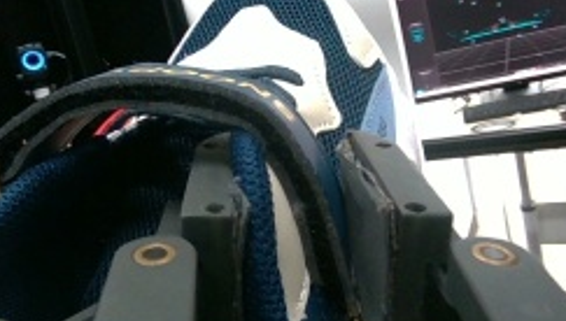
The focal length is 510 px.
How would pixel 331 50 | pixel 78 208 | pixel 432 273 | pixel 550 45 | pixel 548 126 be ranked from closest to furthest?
pixel 432 273 → pixel 78 208 → pixel 331 50 → pixel 548 126 → pixel 550 45

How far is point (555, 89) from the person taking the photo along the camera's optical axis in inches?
60.15

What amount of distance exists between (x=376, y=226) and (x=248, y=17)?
0.101m

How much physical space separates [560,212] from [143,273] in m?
1.790

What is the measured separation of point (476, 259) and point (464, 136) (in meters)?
1.053

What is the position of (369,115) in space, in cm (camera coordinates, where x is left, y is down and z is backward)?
(-2.3, -1.2, -13.7)

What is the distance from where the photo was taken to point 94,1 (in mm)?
1457

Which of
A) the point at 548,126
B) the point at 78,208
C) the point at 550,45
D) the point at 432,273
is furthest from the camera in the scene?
the point at 550,45

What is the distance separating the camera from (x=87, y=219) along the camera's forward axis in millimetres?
110

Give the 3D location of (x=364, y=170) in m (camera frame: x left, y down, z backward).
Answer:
(-0.014, 0.002, -0.090)

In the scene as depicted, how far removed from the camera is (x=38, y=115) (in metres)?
0.094

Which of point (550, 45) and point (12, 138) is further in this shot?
point (550, 45)

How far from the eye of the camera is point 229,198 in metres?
0.077

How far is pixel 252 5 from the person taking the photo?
16.2 centimetres

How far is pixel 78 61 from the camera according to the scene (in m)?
1.426

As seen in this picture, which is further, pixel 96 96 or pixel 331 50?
pixel 331 50

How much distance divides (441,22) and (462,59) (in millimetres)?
131

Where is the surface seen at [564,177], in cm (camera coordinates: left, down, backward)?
(-88.6, 5.3, -165.5)

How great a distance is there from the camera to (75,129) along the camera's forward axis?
0.100m

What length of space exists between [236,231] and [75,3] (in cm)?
154.6

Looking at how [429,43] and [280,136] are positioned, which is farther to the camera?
[429,43]

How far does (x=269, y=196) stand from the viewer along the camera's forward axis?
8.5 cm

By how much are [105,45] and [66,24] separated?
0.137m
